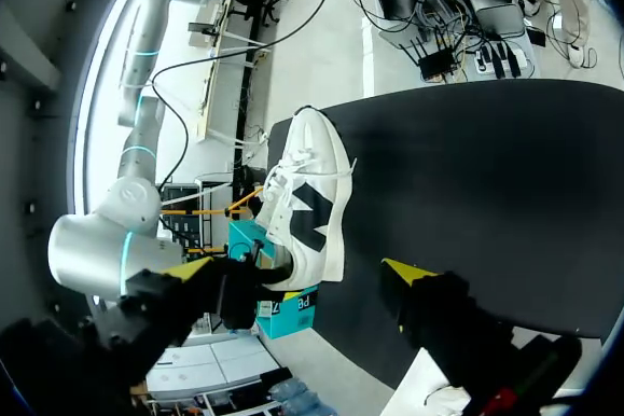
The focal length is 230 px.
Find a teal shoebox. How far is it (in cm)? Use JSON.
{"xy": [280, 318], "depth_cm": 57.3}
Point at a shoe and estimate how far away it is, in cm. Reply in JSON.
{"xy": [306, 193], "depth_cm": 31.1}
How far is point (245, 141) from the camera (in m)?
3.360
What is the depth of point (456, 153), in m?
0.319
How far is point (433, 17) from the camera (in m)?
0.749
